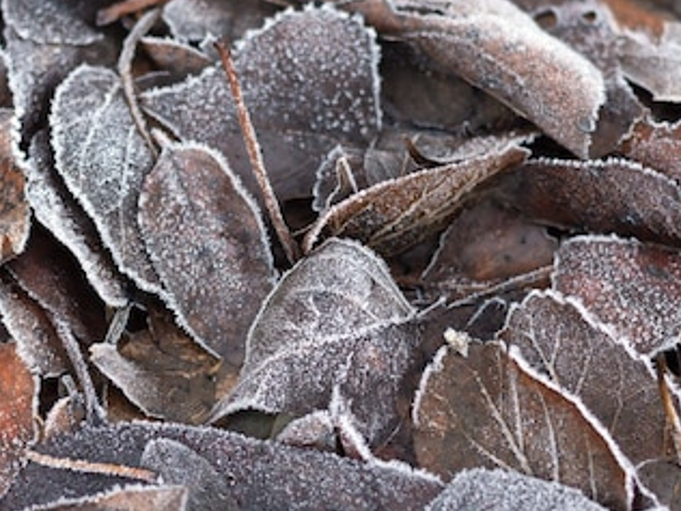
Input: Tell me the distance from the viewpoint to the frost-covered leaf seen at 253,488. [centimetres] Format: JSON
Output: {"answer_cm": 35.6}
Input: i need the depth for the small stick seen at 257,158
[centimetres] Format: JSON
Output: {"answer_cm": 38.5}
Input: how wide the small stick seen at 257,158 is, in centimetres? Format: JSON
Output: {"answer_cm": 0.2}
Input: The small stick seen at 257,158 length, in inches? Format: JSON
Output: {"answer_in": 1.7}
